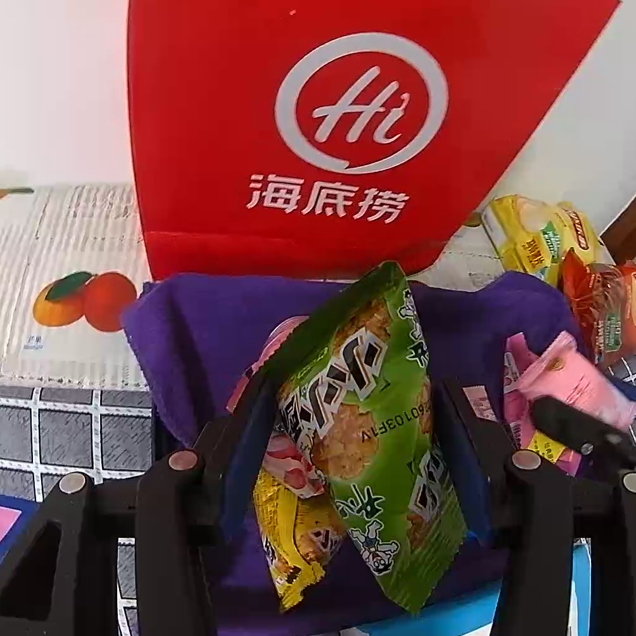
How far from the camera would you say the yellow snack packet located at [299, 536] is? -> 142 millimetres
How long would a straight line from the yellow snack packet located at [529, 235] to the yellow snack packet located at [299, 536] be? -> 335 millimetres
